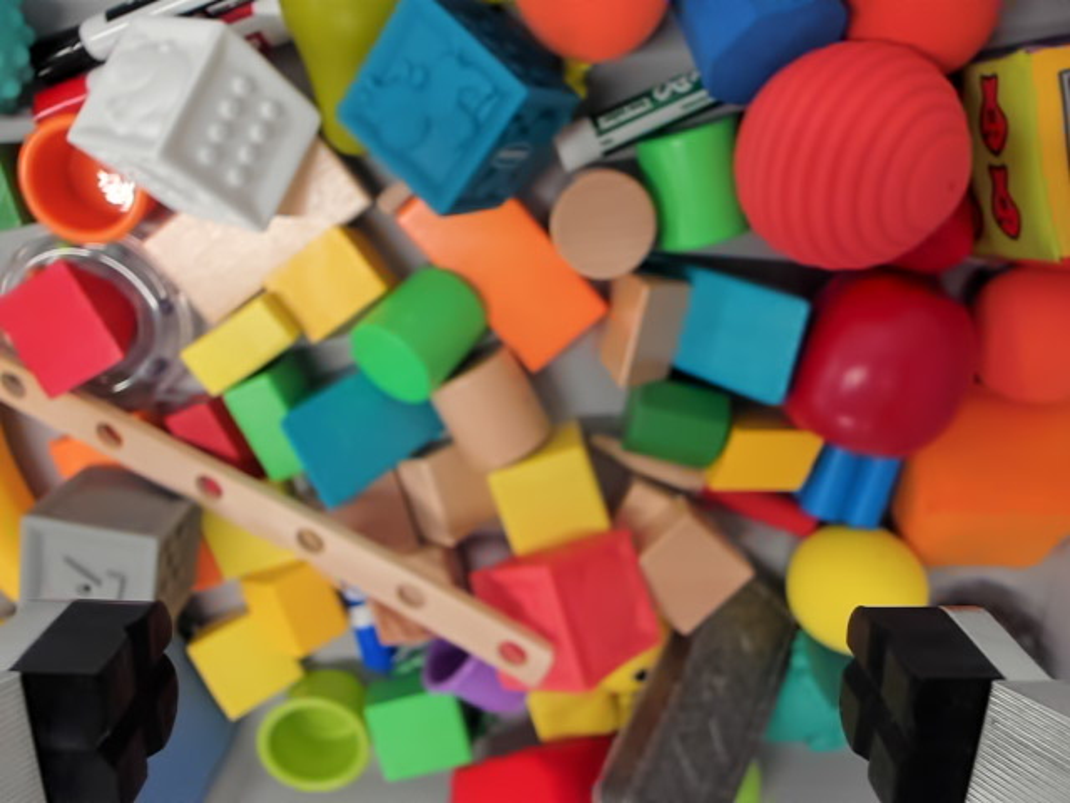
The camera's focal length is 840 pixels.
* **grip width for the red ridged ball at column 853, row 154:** 8.0 cm
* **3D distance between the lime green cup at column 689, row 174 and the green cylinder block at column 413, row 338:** 12.8 cm
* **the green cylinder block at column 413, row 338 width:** 4.0 cm
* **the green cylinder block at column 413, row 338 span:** 5.9 cm
